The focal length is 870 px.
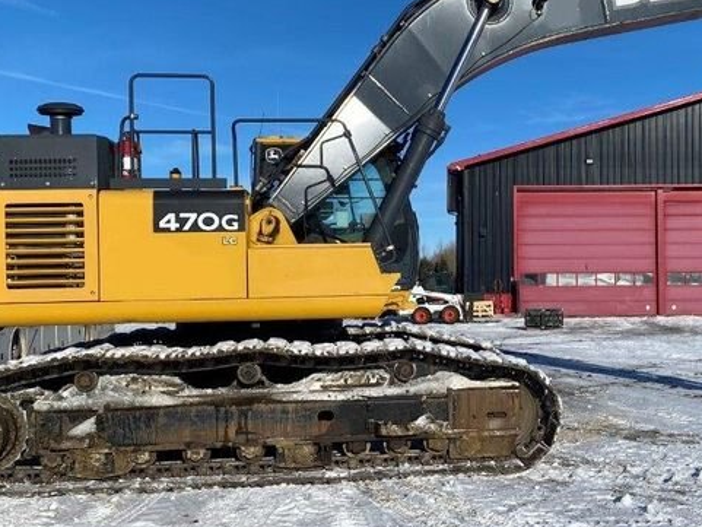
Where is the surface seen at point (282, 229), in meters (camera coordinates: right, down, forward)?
(-0.46, -0.24, 6.33)

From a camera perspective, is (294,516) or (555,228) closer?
(294,516)

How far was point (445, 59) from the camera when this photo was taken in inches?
275

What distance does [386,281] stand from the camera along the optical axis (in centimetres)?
625

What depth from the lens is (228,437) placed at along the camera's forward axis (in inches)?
240

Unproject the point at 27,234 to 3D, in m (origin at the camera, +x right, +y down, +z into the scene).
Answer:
(-2.11, -0.19, 6.20)

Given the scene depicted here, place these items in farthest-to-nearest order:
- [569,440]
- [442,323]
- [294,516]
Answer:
[442,323] → [569,440] → [294,516]

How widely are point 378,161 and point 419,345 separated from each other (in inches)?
63.5

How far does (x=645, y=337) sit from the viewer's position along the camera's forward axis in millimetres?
18542

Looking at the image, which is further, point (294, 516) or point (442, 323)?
point (442, 323)

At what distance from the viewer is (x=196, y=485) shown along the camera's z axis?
19.7 feet

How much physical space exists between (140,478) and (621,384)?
683cm

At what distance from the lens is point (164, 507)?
5.71 m

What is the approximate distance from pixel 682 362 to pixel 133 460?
9.91 meters

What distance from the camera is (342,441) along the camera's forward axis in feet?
20.3

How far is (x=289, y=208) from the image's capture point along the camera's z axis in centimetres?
669

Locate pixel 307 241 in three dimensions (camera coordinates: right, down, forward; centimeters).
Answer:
(-31, -17, 675)

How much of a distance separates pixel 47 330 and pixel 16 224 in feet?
27.3

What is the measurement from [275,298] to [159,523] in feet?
5.41

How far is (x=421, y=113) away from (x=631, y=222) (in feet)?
68.8

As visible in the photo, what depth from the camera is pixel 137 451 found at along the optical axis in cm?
615

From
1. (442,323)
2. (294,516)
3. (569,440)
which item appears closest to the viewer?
(294,516)

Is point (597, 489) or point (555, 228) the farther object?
point (555, 228)
